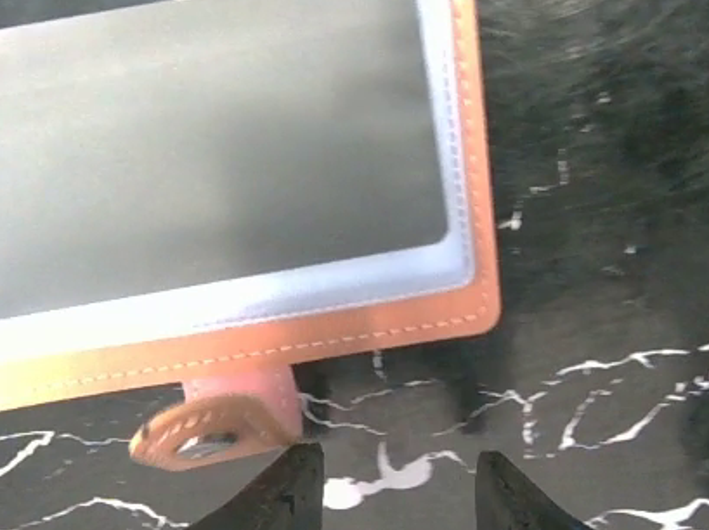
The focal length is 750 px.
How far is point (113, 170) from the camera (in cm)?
12.0
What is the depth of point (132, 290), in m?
0.132
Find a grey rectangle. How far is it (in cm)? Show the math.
Pixel: (167, 144)
Opposite edges: (130, 9), (177, 285)
Size in the image = √((177 − 130)² + (285 − 9)²) = 280 px
True size ≈ 4.4 cm
Depth = focal length × true size / size in the image = 750 × 4.4 / 280 = 11.8 cm
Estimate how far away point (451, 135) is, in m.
0.123
